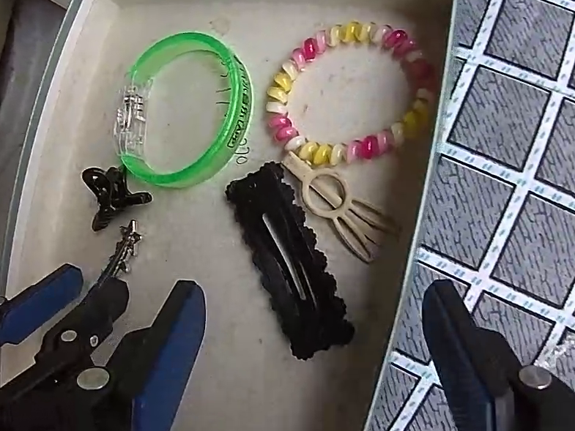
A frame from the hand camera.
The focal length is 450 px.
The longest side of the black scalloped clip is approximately 8.0 centimeters.
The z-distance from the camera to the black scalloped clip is 18.5 centimeters.
